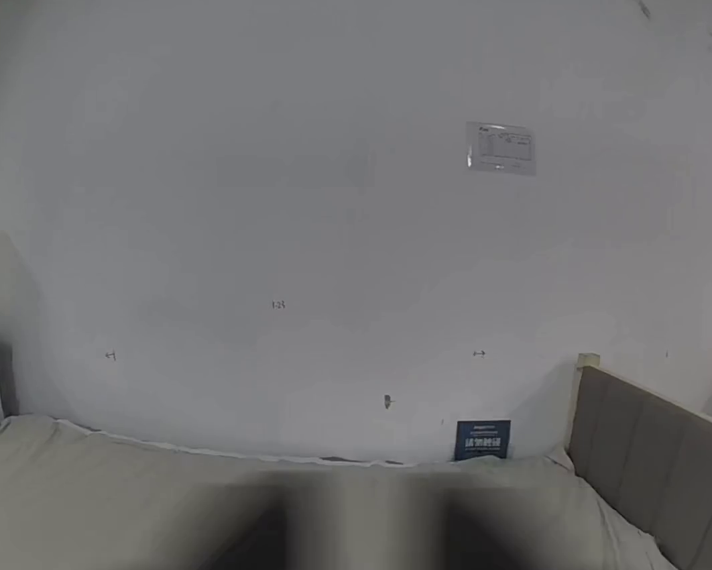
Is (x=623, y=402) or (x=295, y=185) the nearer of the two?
(x=623, y=402)

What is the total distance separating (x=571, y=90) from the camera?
1081 millimetres

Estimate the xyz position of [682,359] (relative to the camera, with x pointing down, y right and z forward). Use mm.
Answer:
(249, 1222, 1060)

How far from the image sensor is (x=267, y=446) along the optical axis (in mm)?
1126

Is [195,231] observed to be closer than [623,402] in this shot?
No

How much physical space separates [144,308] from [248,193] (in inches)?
20.25

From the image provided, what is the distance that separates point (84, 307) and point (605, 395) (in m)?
1.690

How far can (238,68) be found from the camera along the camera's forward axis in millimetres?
1123

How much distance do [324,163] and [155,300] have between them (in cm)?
69.6

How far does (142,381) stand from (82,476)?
0.428 m

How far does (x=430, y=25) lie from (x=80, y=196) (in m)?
1.375

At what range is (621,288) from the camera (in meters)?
1.075

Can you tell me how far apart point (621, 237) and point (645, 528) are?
2.983ft

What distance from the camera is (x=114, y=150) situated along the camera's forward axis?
1.145 m

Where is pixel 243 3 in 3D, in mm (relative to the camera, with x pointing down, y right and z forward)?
(-1034, -408, 1117)

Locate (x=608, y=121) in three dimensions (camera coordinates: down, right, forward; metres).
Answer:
(-0.595, 0.875, 1.075)

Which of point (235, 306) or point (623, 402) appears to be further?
point (235, 306)

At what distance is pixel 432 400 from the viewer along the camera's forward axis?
43.52 inches

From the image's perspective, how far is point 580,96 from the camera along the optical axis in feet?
3.542

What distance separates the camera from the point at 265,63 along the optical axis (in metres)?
1.120

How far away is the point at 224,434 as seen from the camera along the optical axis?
113.2 cm
